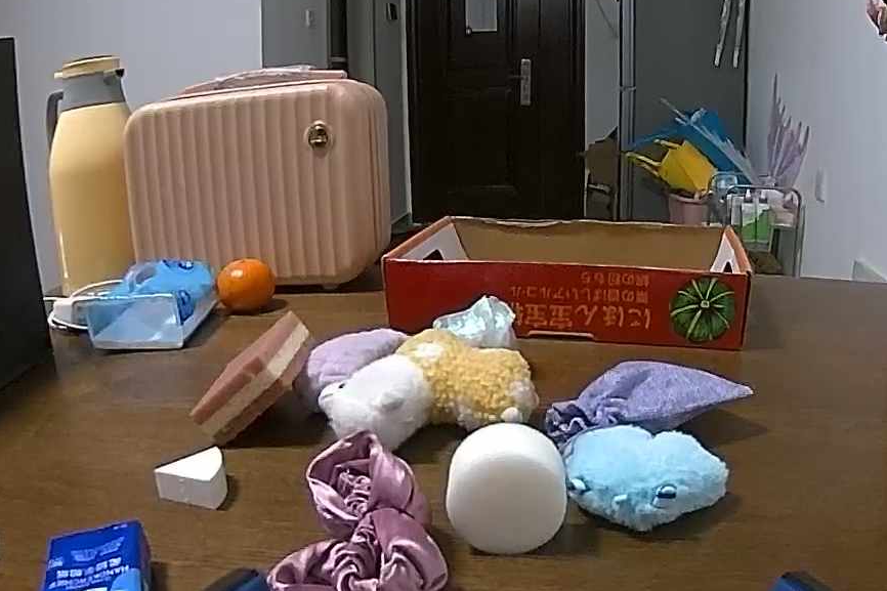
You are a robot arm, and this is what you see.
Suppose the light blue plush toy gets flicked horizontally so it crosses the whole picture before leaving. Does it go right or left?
left

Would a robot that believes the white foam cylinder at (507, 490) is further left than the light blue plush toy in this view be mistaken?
no

